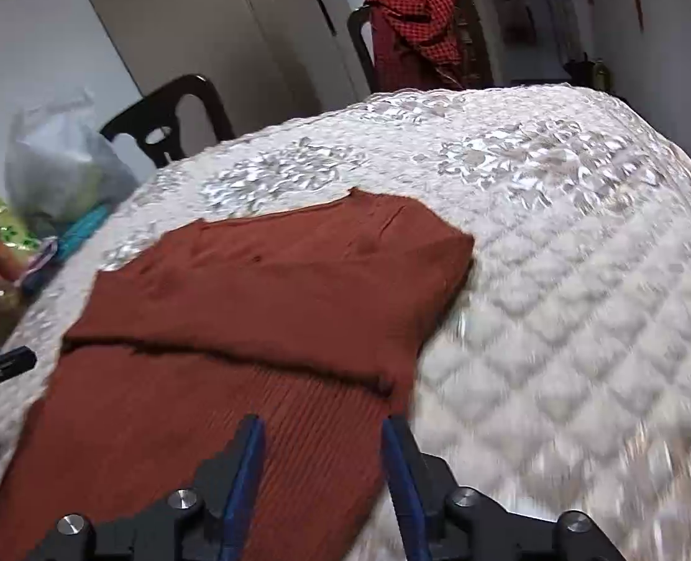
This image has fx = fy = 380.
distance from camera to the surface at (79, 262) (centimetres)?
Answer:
Approx. 52.9 centimeters
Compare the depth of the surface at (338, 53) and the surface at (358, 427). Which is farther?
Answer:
The surface at (338, 53)
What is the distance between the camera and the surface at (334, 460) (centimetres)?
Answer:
Approx. 15.8 centimeters
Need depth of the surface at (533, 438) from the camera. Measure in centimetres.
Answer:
Approx. 14.4 centimeters
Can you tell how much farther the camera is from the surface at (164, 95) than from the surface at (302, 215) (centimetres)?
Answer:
Approx. 44.8 centimeters
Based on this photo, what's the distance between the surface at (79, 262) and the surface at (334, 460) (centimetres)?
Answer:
Approx. 58.6 centimeters
